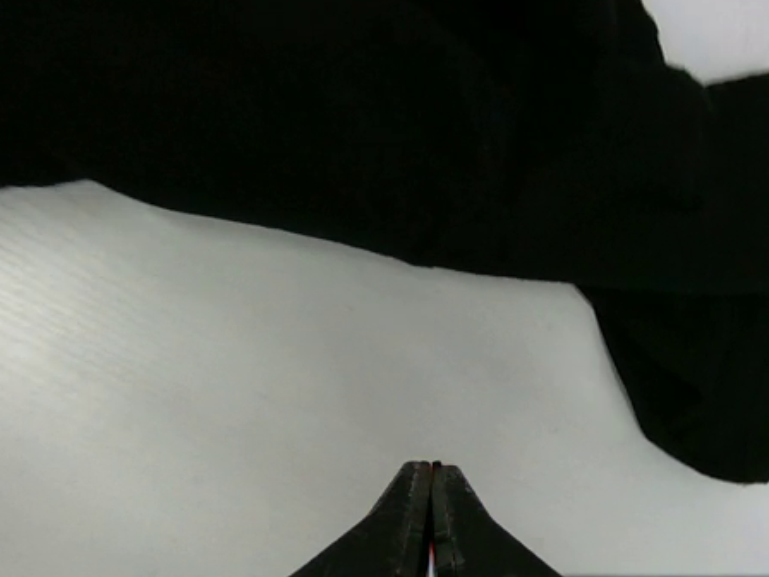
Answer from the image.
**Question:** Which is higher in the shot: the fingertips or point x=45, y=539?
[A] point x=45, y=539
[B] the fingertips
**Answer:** [B]

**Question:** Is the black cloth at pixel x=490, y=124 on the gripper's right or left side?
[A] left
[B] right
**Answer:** [B]

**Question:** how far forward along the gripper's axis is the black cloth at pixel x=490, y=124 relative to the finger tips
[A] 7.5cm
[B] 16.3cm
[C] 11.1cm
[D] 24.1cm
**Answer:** [A]

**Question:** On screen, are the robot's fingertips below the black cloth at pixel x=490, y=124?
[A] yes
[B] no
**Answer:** [A]

